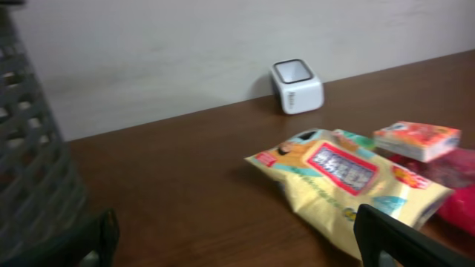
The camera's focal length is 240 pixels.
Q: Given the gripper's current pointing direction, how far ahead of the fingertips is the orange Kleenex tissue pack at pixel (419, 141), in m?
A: 0.180 meters
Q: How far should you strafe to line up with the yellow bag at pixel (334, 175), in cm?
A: Right 12.1 centimeters
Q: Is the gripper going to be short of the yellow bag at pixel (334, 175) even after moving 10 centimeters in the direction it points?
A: Yes
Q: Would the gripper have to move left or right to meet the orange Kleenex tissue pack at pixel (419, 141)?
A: Right
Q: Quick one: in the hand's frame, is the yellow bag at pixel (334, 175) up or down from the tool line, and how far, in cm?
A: Down 10.7 centimeters
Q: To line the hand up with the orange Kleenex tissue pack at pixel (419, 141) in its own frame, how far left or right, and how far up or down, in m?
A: Right 0.216 meters, down 0.060 meters
